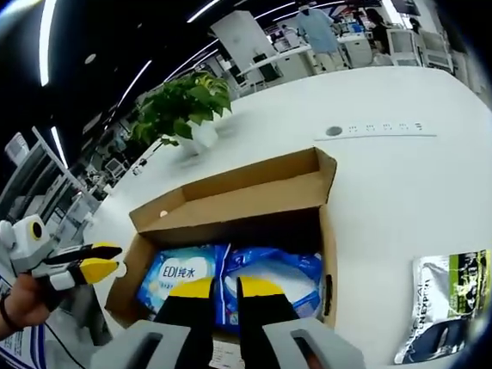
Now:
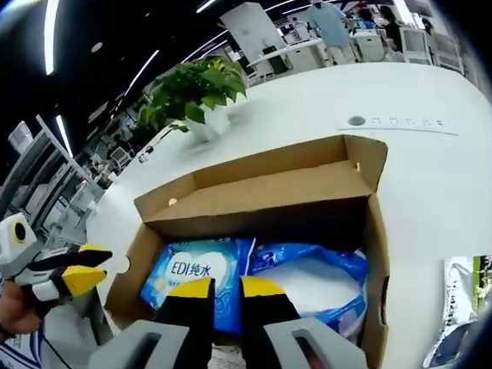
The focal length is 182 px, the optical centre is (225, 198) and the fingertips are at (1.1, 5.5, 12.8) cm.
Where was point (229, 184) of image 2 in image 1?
[213, 197]
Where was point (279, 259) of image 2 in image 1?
[247, 261]
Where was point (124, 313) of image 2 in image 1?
[122, 312]
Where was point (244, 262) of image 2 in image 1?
[220, 264]
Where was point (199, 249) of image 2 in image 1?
[185, 254]
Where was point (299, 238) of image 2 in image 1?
[266, 243]
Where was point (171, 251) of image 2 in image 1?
[163, 257]
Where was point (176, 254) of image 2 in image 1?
[167, 259]
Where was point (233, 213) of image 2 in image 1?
[214, 223]
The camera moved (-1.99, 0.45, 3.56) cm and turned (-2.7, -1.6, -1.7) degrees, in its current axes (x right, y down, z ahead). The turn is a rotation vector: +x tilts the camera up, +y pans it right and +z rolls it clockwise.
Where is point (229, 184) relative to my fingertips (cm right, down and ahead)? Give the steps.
Match in image 1: (213, 197)
Lens distortion: small
Without the rotation = (213, 197) rotated by (2.7, 1.6, 1.7) degrees = (218, 188)
Parallax in x = 218 − 229 = -11 px
Pixels from centre = 218 − 225 = -7 px
Depth = (focal length × move right − pixels from centre × move ahead) / parallax = (182 × (-1.99) − (-7) × 3.56) / (-11) = (-362.18 − (-24.92)) / (-11) = -337.26 / (-11) = 30.7 cm
Right of the camera = (x − centre x) × depth / focal length = (229 − 225) × 30.7 / 182 = 0.7 cm
Down from the camera = (y − centre y) × depth / focal length = (184 − 198) × 30.7 / 182 = -2.4 cm
Offset = (right, down, depth) − fingertips = (0.7, -2.4, 30.7) − (1.1, 5.5, 12.8) = (-0.4, -7.9, 17.9) cm
Would the fingertips close on that exact spot? no
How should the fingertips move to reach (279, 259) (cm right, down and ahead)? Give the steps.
Match in image 1: (247, 261)
Lens distortion: too large to triangulate
Depth by eye ≈ 14.1 cm
Right of the camera ≈ 4.6 cm
Down from the camera ≈ 5.1 cm
Offset = (right, down, depth) − fingertips = (4.6, 5.1, 14.1) − (1.1, 5.5, 12.8) = (3.5, -0.4, 1.3) cm
Would the fingertips close on that exact spot? maybe
